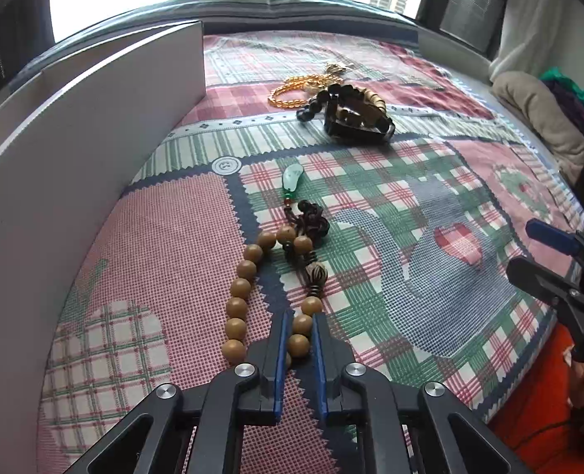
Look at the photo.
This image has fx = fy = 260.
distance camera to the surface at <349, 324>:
12.9 cm.
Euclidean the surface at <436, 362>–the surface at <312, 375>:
7.2 cm.
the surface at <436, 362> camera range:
11.4 cm.
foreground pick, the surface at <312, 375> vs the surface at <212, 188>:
The surface at <312, 375>.
